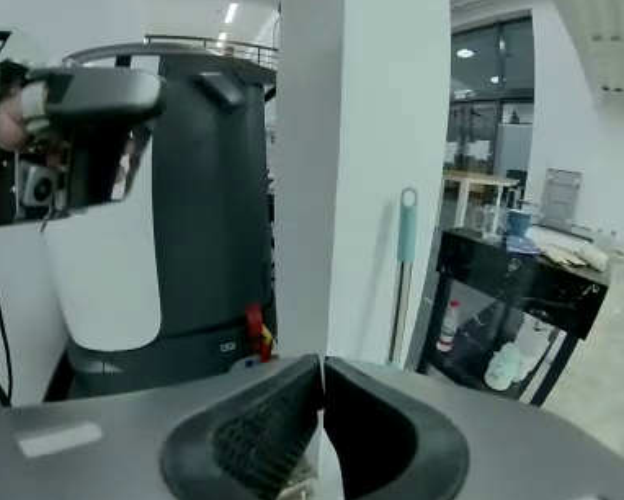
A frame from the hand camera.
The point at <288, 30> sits 328 mm from the camera.
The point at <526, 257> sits 513 mm from the camera.
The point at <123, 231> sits 530 mm from the camera.
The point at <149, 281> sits 588 mm from the camera.
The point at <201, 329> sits 684 mm from the camera.
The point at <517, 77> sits 3569 mm from the camera.
